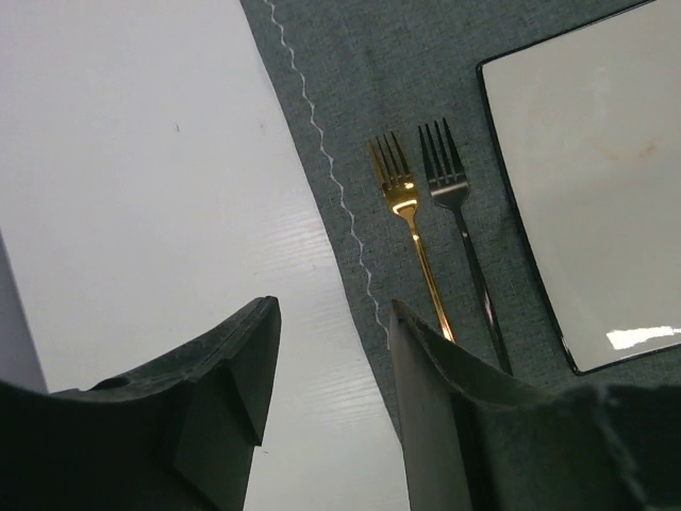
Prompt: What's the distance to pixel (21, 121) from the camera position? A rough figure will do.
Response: 36 cm

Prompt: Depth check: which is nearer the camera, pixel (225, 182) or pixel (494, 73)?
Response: pixel (494, 73)

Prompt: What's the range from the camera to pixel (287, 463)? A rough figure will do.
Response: 34 cm

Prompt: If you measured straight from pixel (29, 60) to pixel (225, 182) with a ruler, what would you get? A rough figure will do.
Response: 21 cm

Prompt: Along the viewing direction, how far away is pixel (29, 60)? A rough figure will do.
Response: 36 cm

